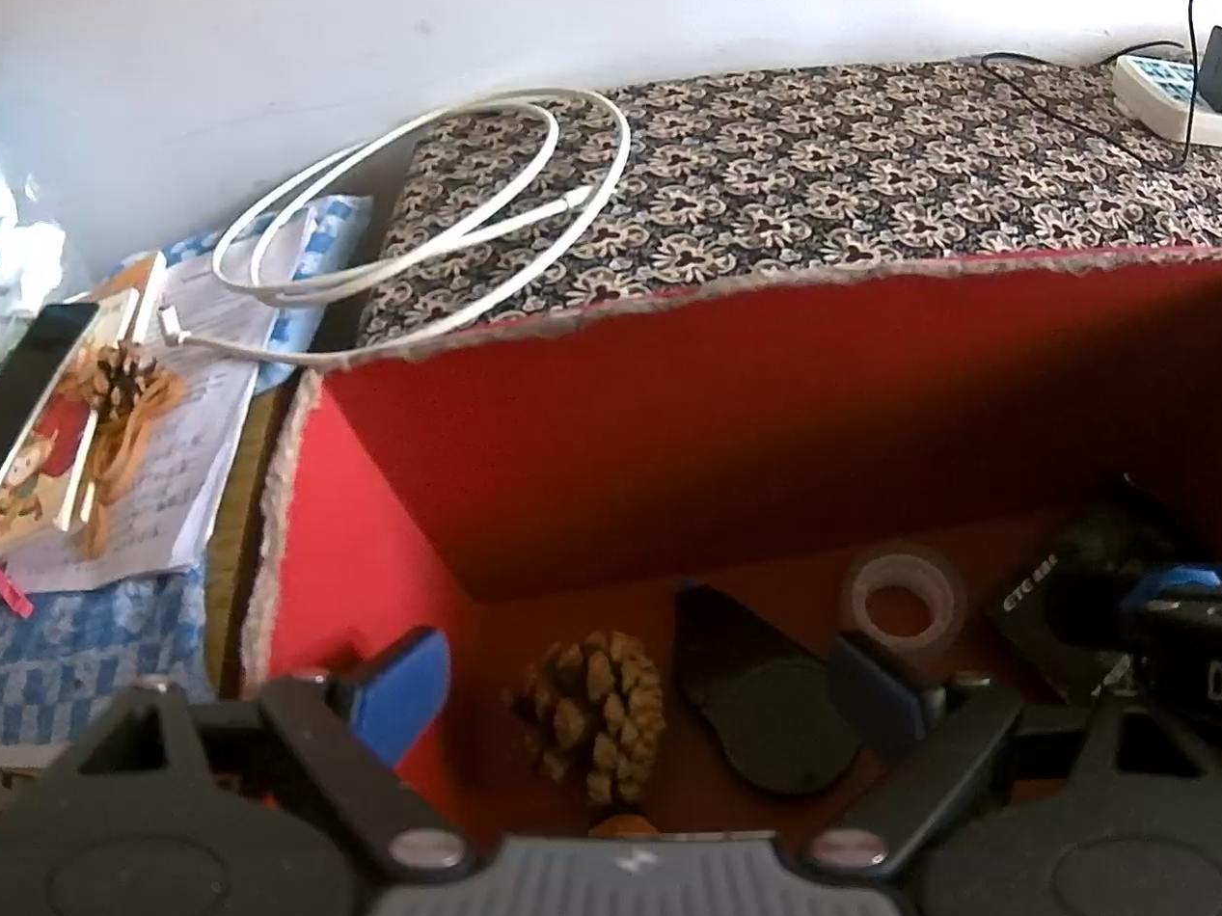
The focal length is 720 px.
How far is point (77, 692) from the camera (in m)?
0.263
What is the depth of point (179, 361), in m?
0.375
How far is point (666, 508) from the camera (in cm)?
21.4
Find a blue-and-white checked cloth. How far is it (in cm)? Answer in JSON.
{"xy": [41, 644], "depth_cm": 27.9}
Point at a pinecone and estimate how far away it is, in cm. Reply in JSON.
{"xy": [596, 716], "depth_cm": 18.1}
